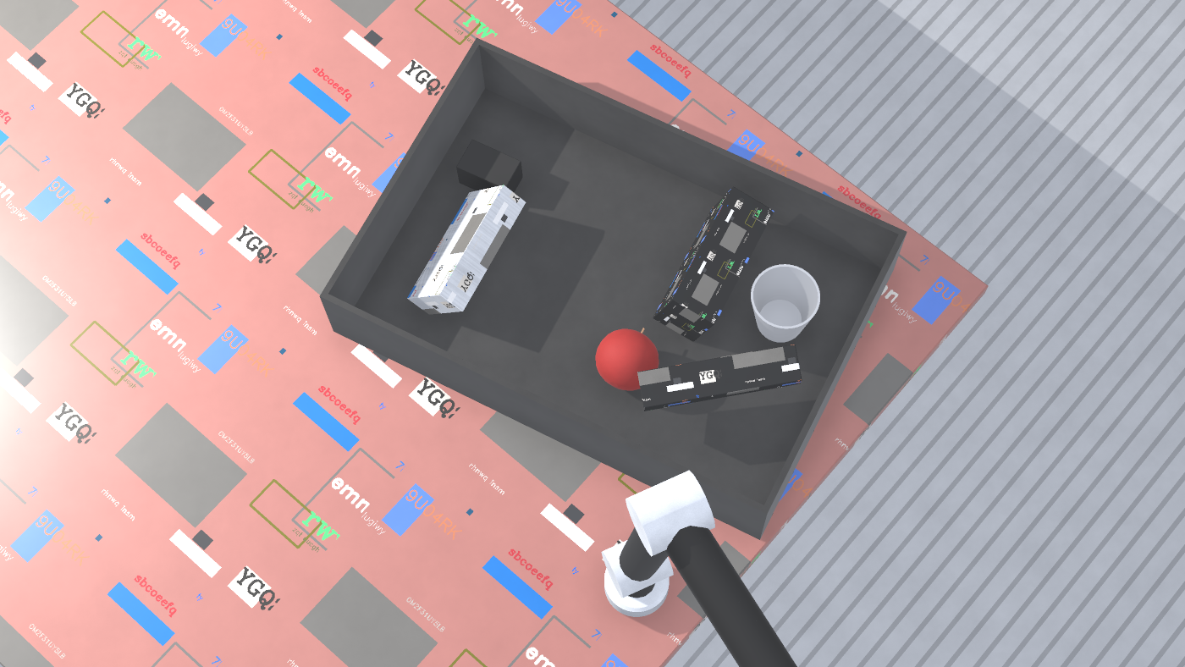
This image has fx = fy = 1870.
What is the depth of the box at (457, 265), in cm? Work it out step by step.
Actual size ≈ 18.7 cm
Edge pixels: (429, 314), (504, 185)
Apparent size = √((504 - 429)² + (314 - 185)²) = 149 px
Depth = focal length · actual size / apparent size = 1870 · 18.7 / 149 = 234.7 cm
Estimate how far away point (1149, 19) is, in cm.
324.2
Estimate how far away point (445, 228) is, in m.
2.424
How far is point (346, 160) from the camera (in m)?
2.464
